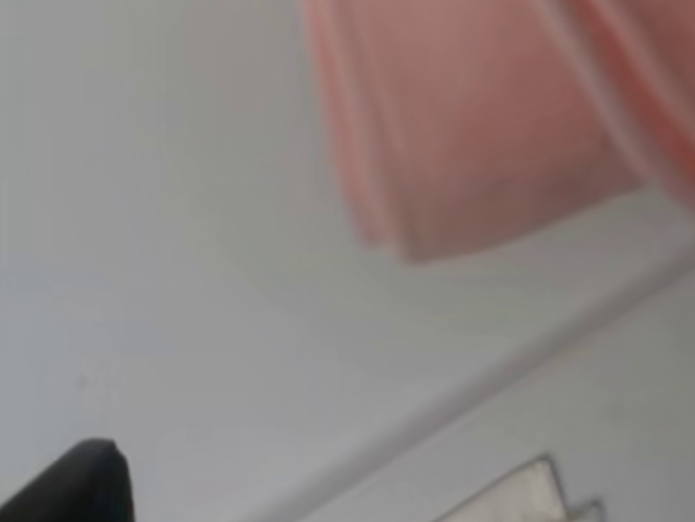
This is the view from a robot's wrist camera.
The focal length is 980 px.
How far do you reckon the spot at pixel x=73, y=164 is from the spot at pixel x=200, y=383, in centimeters?

The estimated distance from the spot at pixel x=200, y=383 to the spot at pixel x=73, y=164 is 7.0 cm.

The spot at pixel x=185, y=415 — depth, in centimeters?

Relative to the camera, the spot at pixel x=185, y=415 sits at a depth of 28.1 cm.

If I'm looking through this camera, how far away is the spot at pixel x=13, y=183, in centimeters?

In this image, the depth of the spot at pixel x=13, y=183 is roughly 26.2 cm.

what is distance of the spot at pixel x=517, y=268 to the camera
I need it in centimeters.

From the viewpoint of this photo, the spot at pixel x=517, y=268 is 31.8 cm away.

